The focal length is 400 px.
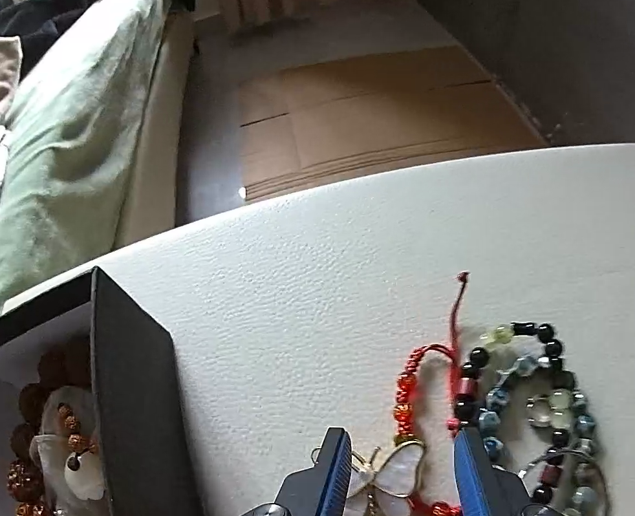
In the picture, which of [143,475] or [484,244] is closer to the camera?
[143,475]

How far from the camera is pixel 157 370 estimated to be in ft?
0.467

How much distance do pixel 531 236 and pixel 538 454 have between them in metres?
0.099

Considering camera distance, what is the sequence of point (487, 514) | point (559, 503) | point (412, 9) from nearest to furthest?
point (487, 514)
point (559, 503)
point (412, 9)

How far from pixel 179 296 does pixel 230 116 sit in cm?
94.1

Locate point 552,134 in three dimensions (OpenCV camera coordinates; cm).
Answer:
(51.3, -31.1, 77.1)

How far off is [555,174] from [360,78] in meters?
0.949

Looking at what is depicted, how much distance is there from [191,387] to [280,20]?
58.82 inches

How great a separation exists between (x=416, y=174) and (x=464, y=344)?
9.2 centimetres

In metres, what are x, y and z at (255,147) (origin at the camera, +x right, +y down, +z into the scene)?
(-0.154, -0.265, 0.919)

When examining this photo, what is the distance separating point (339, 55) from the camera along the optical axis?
1.113 m

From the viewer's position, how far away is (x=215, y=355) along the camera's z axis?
0.160 m

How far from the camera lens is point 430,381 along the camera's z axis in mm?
140

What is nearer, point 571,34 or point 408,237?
point 408,237

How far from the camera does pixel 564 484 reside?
10.4 cm

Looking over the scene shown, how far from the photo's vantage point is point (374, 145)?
0.855 meters

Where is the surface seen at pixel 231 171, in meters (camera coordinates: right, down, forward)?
(-0.199, -0.201, 0.886)

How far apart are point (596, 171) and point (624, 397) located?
130 millimetres

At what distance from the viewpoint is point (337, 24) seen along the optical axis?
4.099 feet

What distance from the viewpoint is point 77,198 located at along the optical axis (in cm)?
36.7

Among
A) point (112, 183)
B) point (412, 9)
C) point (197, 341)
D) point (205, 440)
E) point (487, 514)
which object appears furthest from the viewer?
point (412, 9)

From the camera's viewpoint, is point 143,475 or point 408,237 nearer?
point 143,475

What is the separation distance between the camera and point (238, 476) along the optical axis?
132 millimetres
